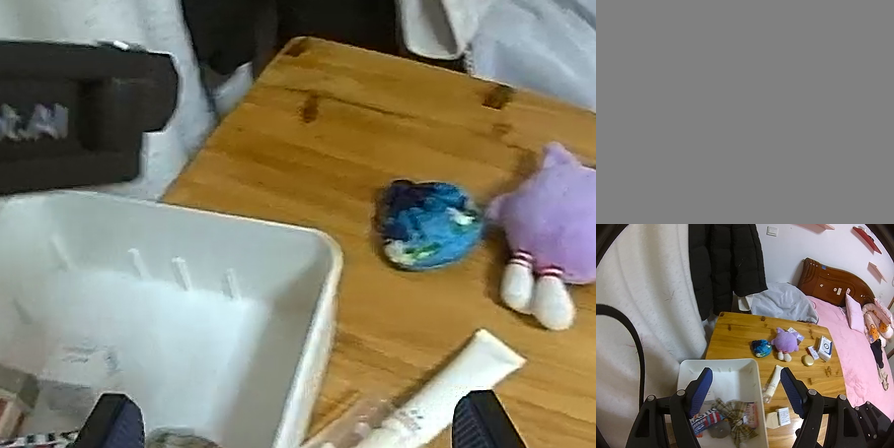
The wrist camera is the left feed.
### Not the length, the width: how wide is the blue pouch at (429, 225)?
about 80 mm

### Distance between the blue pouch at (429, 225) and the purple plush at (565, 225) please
about 96 mm

